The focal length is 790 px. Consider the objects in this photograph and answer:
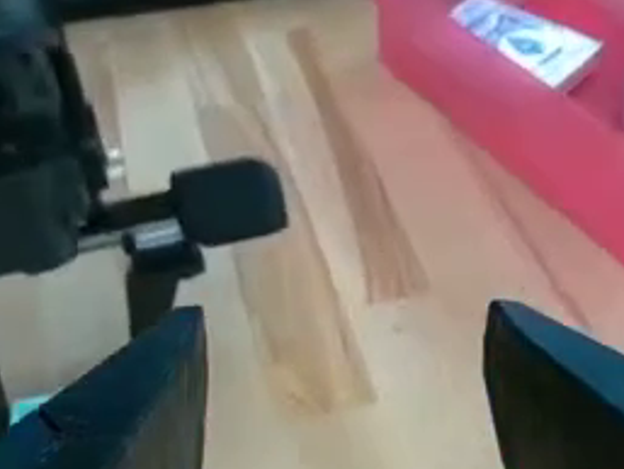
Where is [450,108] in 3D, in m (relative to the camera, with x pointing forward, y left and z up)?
(0.448, -0.077, 0.071)

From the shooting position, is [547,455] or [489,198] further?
[489,198]

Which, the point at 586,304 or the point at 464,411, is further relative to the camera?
the point at 586,304

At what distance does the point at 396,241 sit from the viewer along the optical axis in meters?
0.389

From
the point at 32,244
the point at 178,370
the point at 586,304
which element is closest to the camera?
the point at 178,370

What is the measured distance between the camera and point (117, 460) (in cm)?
6.7

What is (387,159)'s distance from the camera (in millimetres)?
431

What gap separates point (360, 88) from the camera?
18.70 inches

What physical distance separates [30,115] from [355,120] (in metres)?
0.246

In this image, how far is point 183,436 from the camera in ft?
0.292

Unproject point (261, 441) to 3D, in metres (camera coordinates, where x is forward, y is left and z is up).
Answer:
(0.313, 0.020, -0.081)

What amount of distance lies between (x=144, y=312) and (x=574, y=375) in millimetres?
222

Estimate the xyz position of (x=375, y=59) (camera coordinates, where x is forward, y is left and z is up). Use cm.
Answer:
(49.5, -3.9, 10.9)

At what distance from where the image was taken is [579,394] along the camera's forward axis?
0.081 metres

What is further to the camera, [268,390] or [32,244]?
[268,390]

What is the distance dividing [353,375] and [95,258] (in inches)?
5.36

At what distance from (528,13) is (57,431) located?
51.2 centimetres

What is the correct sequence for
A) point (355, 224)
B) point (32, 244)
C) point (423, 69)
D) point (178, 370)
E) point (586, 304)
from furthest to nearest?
point (423, 69)
point (355, 224)
point (586, 304)
point (32, 244)
point (178, 370)

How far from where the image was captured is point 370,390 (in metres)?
0.331

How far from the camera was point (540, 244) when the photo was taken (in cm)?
38.8

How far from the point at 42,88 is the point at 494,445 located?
0.699ft

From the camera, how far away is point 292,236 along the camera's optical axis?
1.281 feet

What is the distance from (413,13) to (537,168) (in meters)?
0.111
